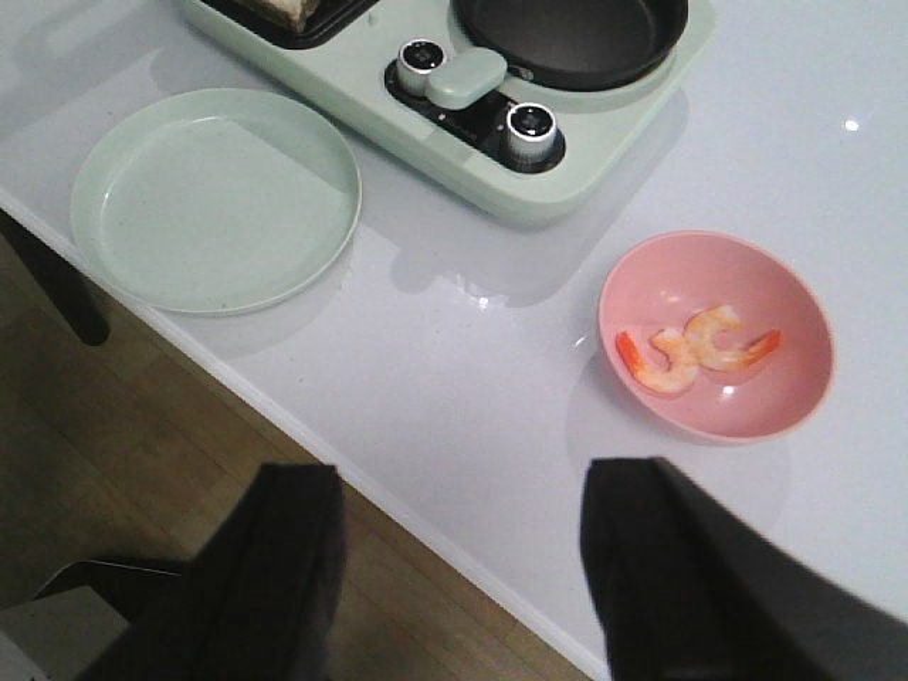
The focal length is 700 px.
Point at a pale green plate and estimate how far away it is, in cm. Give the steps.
Position in the image: (216, 202)
Endpoints: (73, 202), (359, 202)
Size in pixels = 359 − 73 = 286 px
Real size ≈ 18.1 cm
Distance from the camera = focal length × real size / size in pixels = 700 × 18.1 / 286 = 44.3 cm
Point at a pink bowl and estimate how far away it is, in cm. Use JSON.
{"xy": [676, 275], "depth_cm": 43.9}
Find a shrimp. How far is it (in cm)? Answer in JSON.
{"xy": [673, 379], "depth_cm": 42.7}
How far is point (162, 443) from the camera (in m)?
1.17
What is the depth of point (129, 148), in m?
0.49
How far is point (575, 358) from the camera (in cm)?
44.6
